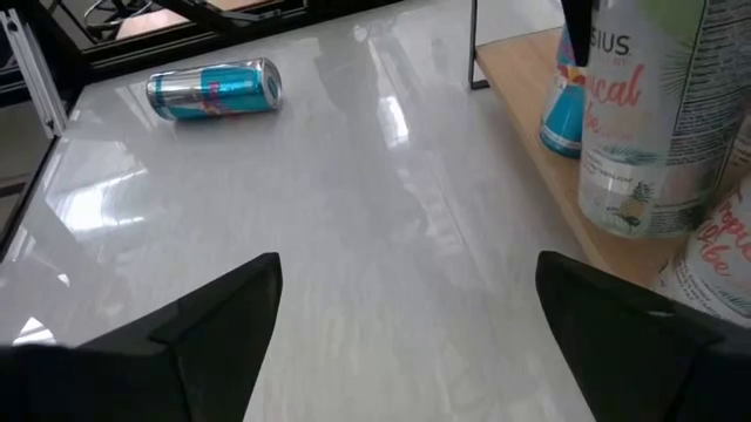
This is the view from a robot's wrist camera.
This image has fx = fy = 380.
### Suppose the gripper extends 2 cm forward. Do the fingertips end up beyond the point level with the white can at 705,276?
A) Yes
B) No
B)

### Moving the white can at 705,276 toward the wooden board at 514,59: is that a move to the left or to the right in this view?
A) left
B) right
A)

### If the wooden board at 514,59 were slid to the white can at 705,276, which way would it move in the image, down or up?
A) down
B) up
A)

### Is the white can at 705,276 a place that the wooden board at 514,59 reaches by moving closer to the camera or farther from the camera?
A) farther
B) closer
B)

